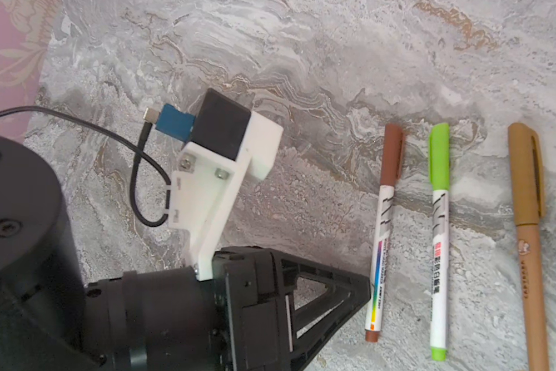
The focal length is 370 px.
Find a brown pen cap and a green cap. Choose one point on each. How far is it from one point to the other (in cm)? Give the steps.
Brown pen cap: pixel (526, 158), depth ≈ 22.0 cm
Green cap: pixel (441, 133), depth ≈ 24.6 cm
Gap across the image ≈ 4.7 cm
Depth gap = 24.6 - 22.0 = 2.6 cm
Total distance = sqrt(gap across the image^2 + depth gap^2) = sqrt(4.7^2 + 2.6^2) = 5.4 cm
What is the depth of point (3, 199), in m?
0.108
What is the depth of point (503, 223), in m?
0.232
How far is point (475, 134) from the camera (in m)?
0.247
